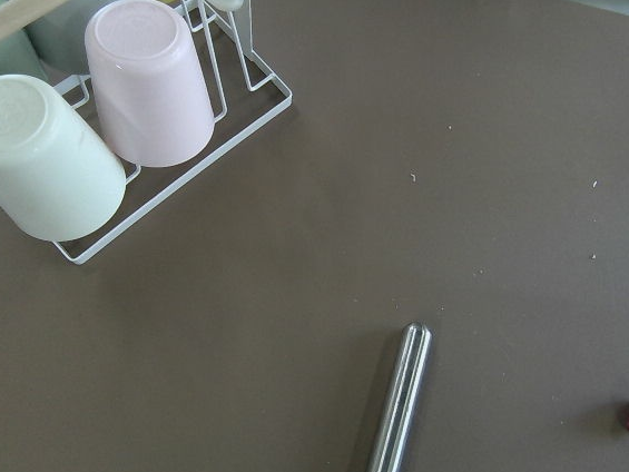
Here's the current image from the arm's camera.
Prompt: Camera distance of the spot at pixel <22, 421>? No need to be exact.
Response: 378 mm.

Prompt: Tell me the distance from the viewpoint to the spot at pixel <135, 125>. No need to be exact.
Response: 315 mm or so.

Prompt: At what distance from the camera does the spot at pixel <409, 285> appear? No need to be exact.
Response: Maybe 436 mm.

Prompt: Along the viewing direction, how far away is the spot at pixel <190, 256>? No need to be exact.
Response: I'd say 422 mm.

Prompt: Which is the more faraway one, the spot at pixel <308, 222> or the spot at pixel <119, 434>?
Response: I think the spot at pixel <308, 222>.

